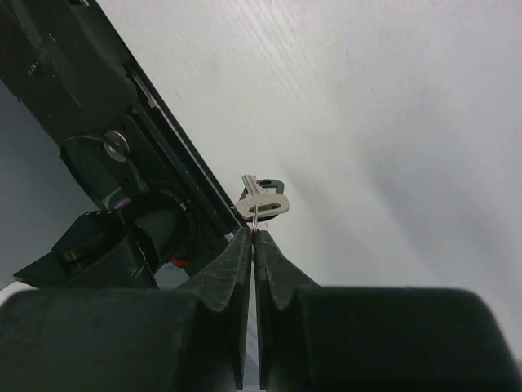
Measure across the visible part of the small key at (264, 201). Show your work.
Actual size ≈ 2.1 cm
Edges: (245, 197), (289, 208)
Size in the image = √((289 − 245)² + (208 − 197)²) = 45 px
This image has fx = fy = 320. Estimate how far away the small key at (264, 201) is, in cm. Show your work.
Depth = focal length × actual size ÷ size in the image = 320 × 2.1 ÷ 45 = 14.9 cm
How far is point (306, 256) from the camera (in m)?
0.29
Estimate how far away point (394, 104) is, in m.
0.21
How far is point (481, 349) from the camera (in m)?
0.03
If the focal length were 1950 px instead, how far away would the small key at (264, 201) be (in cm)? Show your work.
Depth = focal length × actual size ÷ size in the image = 1950 × 2.1 ÷ 45 = 91.0 cm
